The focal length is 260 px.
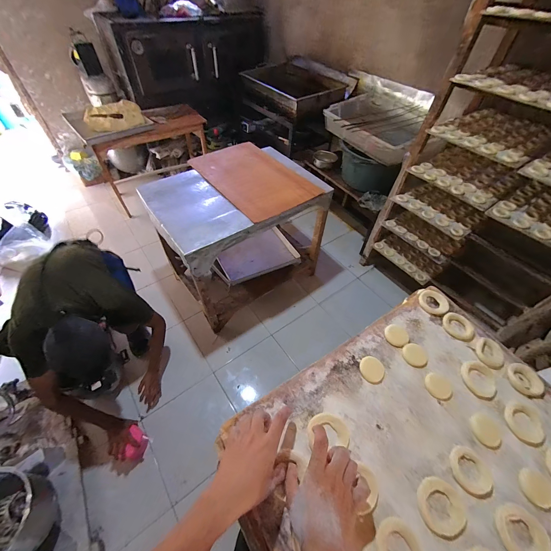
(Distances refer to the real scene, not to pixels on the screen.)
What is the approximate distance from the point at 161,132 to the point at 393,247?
2173 millimetres

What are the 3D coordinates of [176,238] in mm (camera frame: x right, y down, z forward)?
(-414, -155, 1069)

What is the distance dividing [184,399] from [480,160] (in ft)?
6.908

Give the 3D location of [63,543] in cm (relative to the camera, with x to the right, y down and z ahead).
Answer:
(-77.7, 98.4, 94.1)

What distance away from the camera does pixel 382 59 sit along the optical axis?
1.867 metres

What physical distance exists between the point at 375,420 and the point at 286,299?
4.248ft

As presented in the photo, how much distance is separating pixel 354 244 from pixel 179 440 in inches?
71.39

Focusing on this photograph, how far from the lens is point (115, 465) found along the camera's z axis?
118.7 cm

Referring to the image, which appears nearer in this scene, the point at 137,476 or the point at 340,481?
the point at 340,481

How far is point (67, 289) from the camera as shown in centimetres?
104.6

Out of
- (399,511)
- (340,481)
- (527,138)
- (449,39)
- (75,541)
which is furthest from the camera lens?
(449,39)

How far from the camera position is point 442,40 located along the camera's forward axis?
5.226 feet

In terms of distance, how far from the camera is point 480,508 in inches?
15.99

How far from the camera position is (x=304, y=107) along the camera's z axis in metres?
1.846

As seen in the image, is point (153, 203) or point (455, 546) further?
point (153, 203)

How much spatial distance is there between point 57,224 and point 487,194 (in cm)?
308.0

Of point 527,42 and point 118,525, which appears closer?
point 118,525

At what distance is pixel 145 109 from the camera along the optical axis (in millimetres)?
2288

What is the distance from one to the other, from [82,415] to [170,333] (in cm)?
54.2

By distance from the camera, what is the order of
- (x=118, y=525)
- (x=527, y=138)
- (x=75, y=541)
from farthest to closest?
(x=527, y=138), (x=118, y=525), (x=75, y=541)

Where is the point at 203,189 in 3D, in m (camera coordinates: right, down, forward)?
(-0.379, -0.450, 1.343)

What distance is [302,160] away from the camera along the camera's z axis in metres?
2.175

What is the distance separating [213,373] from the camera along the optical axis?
1.466 meters
